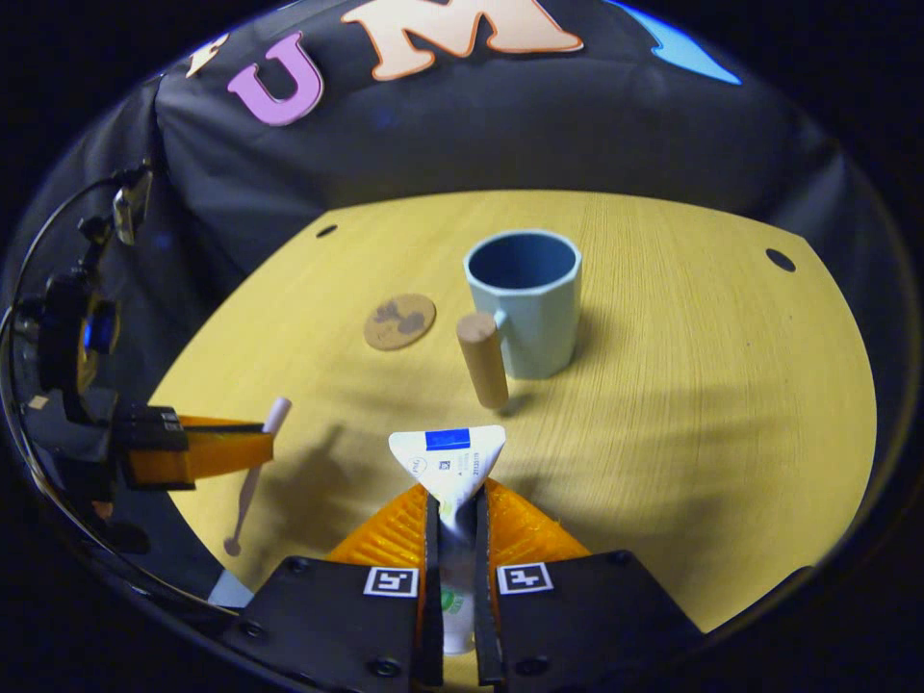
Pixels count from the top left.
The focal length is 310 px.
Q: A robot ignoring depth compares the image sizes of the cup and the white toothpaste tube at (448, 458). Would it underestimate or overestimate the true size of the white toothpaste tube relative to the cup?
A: overestimate
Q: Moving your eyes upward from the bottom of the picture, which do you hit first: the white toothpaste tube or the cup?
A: the white toothpaste tube
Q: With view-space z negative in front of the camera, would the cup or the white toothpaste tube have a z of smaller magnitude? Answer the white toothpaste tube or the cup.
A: the white toothpaste tube
